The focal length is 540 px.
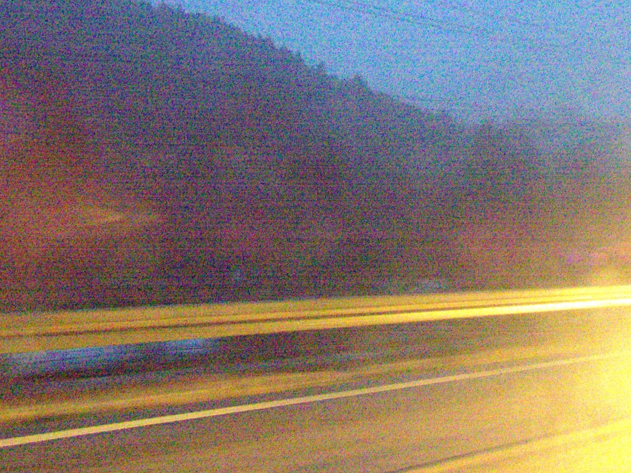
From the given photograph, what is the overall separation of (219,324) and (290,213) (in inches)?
590

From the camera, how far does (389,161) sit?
39.0m

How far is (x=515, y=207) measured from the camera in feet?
77.4

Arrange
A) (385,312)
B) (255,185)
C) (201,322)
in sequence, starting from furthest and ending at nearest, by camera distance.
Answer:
(255,185) > (385,312) > (201,322)

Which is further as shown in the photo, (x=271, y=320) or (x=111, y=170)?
(x=111, y=170)

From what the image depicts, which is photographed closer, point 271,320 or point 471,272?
point 271,320

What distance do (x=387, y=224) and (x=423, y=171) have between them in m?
4.58

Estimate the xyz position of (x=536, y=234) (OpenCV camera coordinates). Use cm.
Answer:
(1023, -10, 2402)

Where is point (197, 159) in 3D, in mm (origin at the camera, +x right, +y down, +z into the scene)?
(-3965, -2549, 19362)

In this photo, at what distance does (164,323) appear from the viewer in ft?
16.8

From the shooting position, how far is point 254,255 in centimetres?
1896

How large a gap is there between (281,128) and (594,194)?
2436cm

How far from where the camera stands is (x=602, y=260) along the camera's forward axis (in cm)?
2698

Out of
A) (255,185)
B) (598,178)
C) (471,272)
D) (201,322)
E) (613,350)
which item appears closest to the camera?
(201,322)

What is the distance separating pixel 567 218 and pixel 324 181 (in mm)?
21708

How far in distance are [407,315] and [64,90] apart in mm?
43686

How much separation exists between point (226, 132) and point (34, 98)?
28.1 m

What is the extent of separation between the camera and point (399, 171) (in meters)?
38.3

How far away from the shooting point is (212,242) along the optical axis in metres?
20.5

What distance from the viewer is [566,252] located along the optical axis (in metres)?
25.8

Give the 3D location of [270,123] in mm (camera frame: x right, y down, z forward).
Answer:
(-1495, -3688, 18831)

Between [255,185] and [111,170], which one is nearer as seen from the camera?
[111,170]

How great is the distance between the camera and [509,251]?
23277 millimetres
